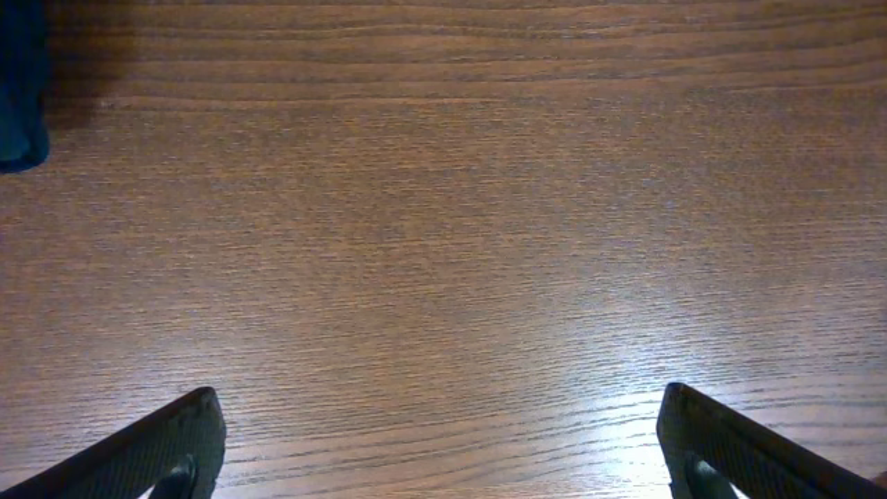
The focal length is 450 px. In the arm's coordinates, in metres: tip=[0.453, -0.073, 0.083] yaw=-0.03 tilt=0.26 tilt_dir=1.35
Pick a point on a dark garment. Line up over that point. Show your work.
Dark garment: pixel (35, 57)
Where the gripper would land: (432, 289)
Gap right in the image: about -0.129 m
Gap up in the image: about 0.083 m
Image right, in the arm's axes = (cos(yaw), sin(yaw)) = (cos(-0.03), sin(-0.03)) = (1.000, -0.030)
Image up, in the arm's axes = (-sin(yaw), cos(yaw)) = (0.030, 1.000)
Move = gap right * image right + gap up * image up = -0.129 * (1.000, -0.030) + 0.083 * (0.030, 1.000) = (-0.127, 0.087) m
Goal = tip + move = (0.453, -0.073) + (-0.127, 0.087) = (0.326, 0.014) m
Length of the move = sqrt((-0.127)^2 + 0.087^2) = 0.154 m
Lined up already (within 0.02 m)? 0.154 >= 0.02, so no
